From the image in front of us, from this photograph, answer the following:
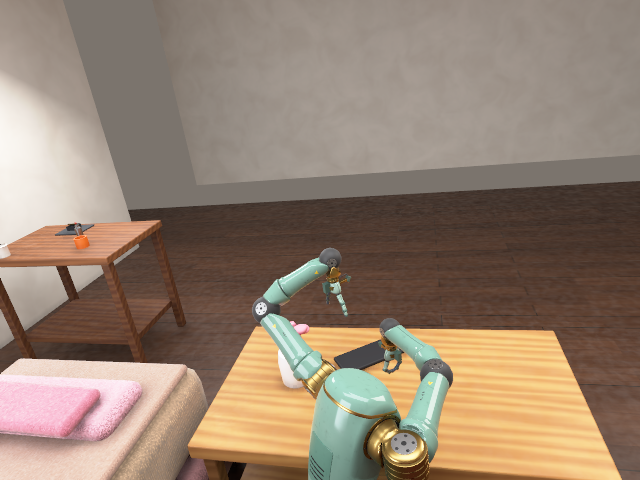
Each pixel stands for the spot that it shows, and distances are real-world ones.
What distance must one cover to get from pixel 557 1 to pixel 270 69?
3515mm

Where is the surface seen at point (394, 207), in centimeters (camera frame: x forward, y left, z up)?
(481.2, -81.2, 35.4)

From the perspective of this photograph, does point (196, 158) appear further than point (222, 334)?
Yes

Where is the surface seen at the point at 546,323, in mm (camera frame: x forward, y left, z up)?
(2619, -1344, -495)

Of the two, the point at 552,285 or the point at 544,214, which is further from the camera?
the point at 544,214

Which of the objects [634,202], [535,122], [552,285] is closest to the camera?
[552,285]

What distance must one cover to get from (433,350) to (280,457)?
613mm

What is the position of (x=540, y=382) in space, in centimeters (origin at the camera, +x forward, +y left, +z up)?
(154.6, -77.2, -49.9)

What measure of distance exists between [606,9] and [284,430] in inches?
227.59

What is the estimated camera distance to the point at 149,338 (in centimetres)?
300.9

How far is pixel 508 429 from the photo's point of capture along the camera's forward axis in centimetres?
138.1

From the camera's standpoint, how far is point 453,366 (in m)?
1.676

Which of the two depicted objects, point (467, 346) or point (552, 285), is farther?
point (552, 285)

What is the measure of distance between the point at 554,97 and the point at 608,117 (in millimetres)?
689

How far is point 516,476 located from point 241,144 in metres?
5.870

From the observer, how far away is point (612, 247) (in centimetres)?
337.3

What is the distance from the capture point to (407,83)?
5674 millimetres

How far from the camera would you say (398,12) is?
537.1 cm

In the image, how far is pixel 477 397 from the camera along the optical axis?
1.519 meters

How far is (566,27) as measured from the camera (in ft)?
16.692

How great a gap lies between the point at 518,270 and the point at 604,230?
1044 millimetres

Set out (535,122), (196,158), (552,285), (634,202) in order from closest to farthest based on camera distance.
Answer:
(552,285)
(634,202)
(535,122)
(196,158)

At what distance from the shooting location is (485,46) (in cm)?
533.0
